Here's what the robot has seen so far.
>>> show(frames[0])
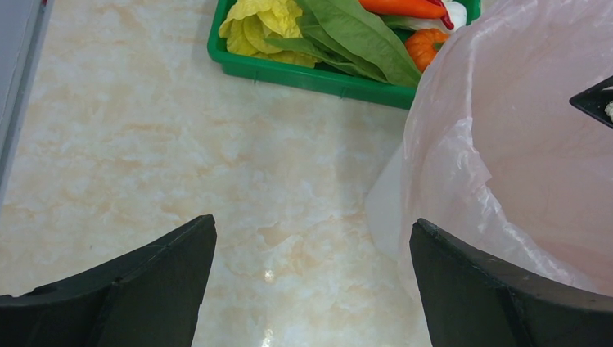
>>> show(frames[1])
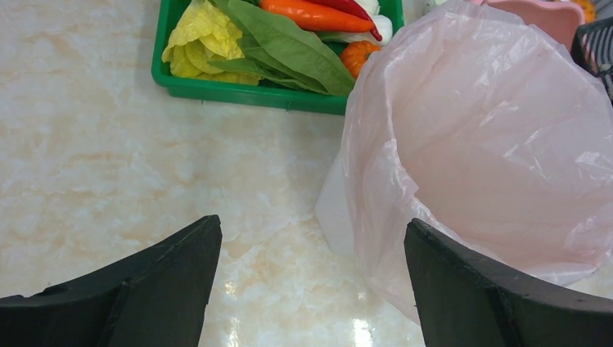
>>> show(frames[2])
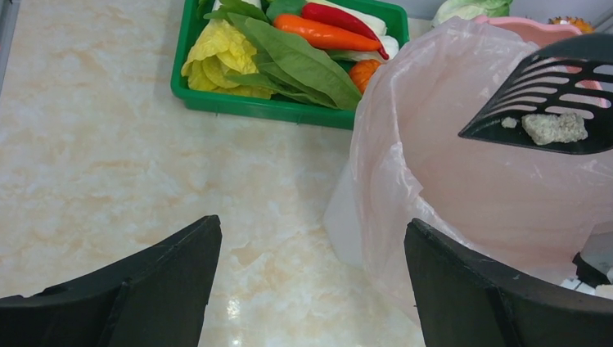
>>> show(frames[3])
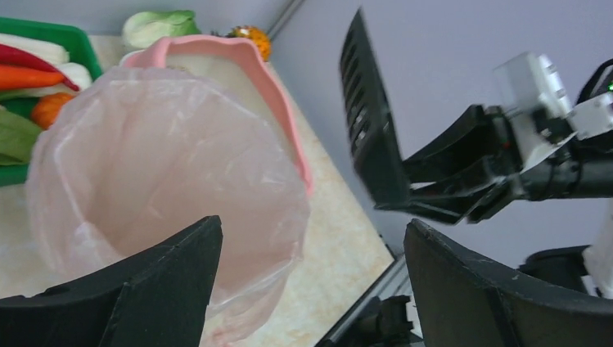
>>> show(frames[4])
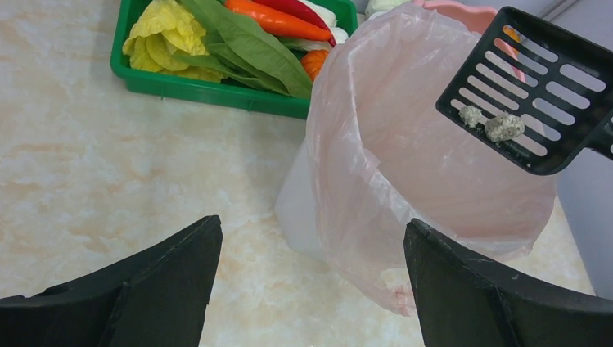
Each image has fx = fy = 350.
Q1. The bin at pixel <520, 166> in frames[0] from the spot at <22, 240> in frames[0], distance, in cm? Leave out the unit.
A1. 54

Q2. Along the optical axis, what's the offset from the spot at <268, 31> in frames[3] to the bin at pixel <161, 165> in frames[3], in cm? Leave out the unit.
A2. -63

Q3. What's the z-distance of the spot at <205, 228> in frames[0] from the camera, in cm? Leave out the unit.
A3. 14

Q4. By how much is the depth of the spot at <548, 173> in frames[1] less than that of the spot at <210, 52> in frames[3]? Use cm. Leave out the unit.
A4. 40

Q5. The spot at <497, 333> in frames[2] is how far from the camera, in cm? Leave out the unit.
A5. 7

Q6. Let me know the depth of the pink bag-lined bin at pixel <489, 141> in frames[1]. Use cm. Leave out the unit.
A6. 35

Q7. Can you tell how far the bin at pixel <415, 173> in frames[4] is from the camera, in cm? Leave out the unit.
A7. 41

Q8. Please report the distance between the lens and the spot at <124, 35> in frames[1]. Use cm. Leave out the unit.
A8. 52

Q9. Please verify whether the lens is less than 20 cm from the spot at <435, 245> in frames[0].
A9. Yep

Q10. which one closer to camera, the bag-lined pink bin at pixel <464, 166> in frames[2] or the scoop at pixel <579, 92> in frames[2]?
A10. scoop

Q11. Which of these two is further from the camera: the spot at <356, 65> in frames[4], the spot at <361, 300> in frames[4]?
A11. spot at <361, 300> in frames[4]

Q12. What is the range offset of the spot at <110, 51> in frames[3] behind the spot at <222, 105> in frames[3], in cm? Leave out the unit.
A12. 29

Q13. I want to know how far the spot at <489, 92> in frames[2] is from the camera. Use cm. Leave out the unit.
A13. 34

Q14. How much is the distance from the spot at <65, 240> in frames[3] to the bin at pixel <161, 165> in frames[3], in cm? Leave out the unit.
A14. 16

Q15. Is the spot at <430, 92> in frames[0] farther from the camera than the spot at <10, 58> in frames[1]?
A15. Nope

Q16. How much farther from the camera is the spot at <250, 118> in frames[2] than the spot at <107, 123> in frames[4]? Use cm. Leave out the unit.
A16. 8

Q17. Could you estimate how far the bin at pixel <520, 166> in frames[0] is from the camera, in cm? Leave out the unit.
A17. 33

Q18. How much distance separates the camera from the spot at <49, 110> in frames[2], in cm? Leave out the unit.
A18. 49

